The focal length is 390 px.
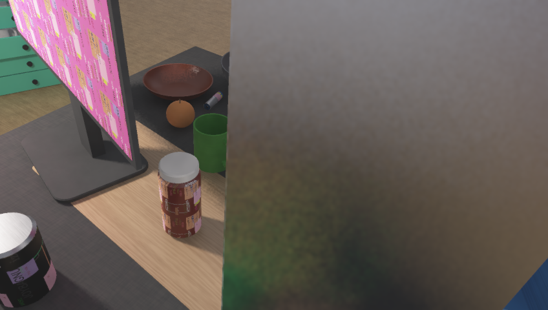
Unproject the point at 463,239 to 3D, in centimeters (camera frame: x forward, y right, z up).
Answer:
(33.6, 16.2, -7.3)

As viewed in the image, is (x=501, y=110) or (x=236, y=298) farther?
(x=236, y=298)

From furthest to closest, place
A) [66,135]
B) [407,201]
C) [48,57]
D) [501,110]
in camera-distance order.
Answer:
[66,135] → [48,57] → [407,201] → [501,110]

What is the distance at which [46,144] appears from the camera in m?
0.761

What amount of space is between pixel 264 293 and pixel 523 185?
0.892 feet

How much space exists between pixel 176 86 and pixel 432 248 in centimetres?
79.4

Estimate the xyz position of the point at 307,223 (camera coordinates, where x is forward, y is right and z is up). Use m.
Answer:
(0.352, 0.030, -0.061)

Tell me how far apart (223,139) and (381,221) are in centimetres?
43.2

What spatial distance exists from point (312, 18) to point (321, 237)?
0.201m

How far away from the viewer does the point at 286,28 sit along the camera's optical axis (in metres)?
0.247

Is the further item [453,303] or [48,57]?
[48,57]

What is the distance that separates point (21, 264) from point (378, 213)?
427 millimetres

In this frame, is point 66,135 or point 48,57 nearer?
point 48,57

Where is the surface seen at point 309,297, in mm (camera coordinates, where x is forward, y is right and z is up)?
(422, 38, -153)

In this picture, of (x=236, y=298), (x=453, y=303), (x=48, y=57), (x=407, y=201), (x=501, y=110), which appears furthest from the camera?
(x=48, y=57)

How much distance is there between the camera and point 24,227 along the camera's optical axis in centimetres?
48.6

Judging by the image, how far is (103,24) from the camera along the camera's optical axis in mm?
424

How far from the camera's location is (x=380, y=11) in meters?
0.233

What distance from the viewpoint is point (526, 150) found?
27.4cm

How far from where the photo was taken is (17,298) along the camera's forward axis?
1.649 feet

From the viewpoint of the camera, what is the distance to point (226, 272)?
0.418 m

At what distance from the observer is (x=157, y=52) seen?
8.812 feet

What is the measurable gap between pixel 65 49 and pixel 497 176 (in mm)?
575
